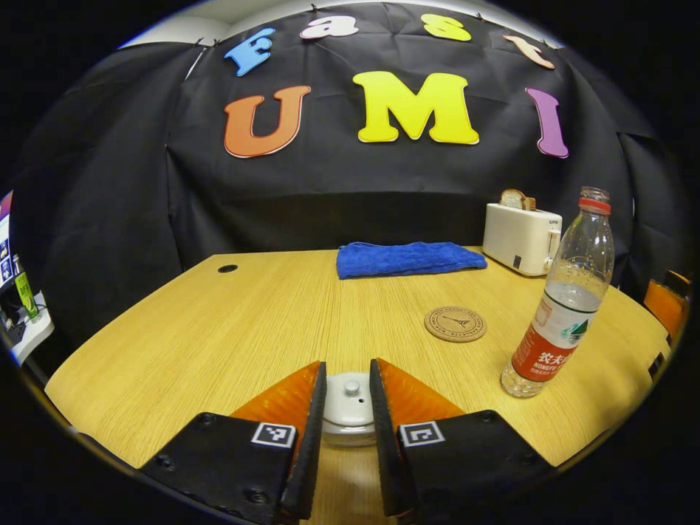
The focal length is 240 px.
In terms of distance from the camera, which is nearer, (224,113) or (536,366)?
(536,366)

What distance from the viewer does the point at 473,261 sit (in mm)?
459

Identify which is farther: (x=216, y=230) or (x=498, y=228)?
(x=216, y=230)

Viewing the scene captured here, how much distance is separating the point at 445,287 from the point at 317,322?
232 millimetres

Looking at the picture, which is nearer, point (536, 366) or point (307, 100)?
point (536, 366)

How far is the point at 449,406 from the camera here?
0.082 metres

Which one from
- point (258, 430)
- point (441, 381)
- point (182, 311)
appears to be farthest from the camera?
point (182, 311)

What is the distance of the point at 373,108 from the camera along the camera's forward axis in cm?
49.7

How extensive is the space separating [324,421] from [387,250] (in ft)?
1.544

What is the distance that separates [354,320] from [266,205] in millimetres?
475

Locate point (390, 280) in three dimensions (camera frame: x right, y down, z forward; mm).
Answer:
(76, 40, 436)

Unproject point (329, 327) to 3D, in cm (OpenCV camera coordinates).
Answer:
(-2.7, 9.7, 29.6)

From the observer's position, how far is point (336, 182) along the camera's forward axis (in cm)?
57.3

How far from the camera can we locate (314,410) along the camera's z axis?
8.8 centimetres

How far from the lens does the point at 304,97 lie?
517 millimetres

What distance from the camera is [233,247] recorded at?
69.0 centimetres

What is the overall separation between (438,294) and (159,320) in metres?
0.479

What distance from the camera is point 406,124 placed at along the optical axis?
499 millimetres

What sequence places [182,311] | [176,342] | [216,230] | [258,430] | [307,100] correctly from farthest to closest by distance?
[216,230] > [307,100] > [182,311] > [176,342] > [258,430]

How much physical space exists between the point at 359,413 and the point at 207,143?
85.8cm

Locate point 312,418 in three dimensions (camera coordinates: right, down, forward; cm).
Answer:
(-1.7, 7.8, 8.1)

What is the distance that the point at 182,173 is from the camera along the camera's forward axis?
59.9 cm

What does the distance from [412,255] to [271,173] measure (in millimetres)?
454
